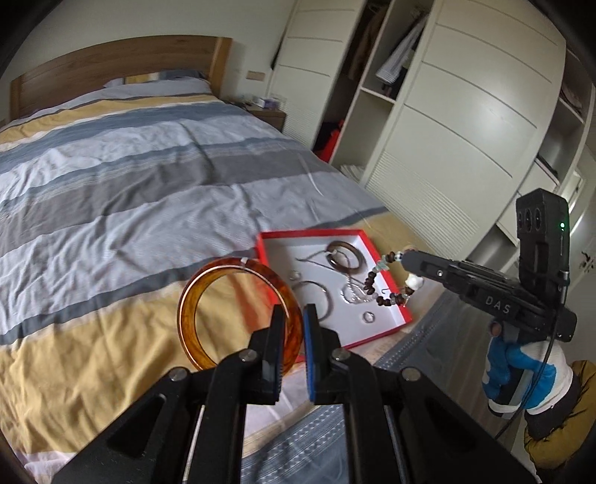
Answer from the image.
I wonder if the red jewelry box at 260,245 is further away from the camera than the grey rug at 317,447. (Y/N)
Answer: Y
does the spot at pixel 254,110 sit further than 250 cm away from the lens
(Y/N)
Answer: N
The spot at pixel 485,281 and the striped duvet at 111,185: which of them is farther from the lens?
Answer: the striped duvet at 111,185
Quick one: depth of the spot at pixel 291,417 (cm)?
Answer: 21.0 cm
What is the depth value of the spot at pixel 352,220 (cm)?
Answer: 50.6 cm
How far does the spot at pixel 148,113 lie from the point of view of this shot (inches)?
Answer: 30.5 in
